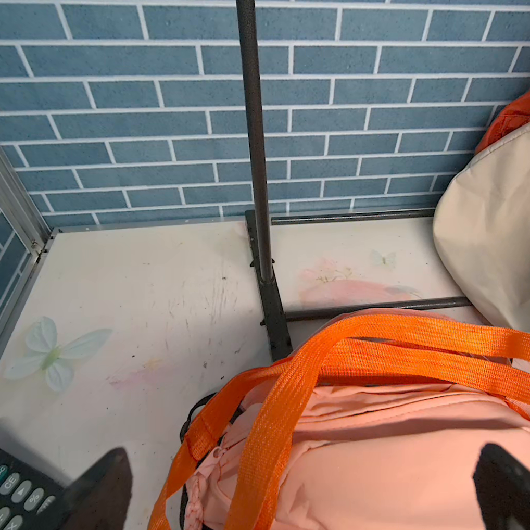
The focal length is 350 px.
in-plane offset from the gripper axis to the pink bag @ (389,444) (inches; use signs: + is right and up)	[2.4, -5.3]
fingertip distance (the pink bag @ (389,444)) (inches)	7.0
